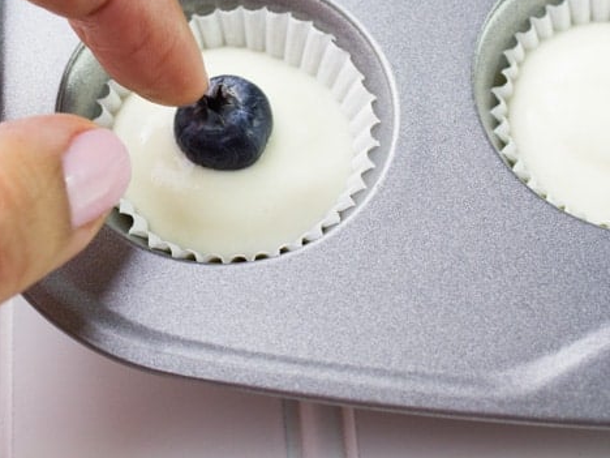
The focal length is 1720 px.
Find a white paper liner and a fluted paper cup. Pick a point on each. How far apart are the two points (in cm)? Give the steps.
White paper liner: pixel (293, 54), depth ~ 27.0 cm
Fluted paper cup: pixel (271, 187), depth ~ 25.5 cm
Difference across the image ~ 2.0 cm
Depth difference = 27.0 - 25.5 = 1.5 cm
Total distance = sqrt(difference across the image**2 + depth difference**2) = sqrt(2.0**2 + 1.5**2) = 2.5 cm
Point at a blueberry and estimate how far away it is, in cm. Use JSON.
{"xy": [226, 124], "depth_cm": 24.9}
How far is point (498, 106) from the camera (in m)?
0.263
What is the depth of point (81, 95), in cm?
26.1
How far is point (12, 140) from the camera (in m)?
0.210
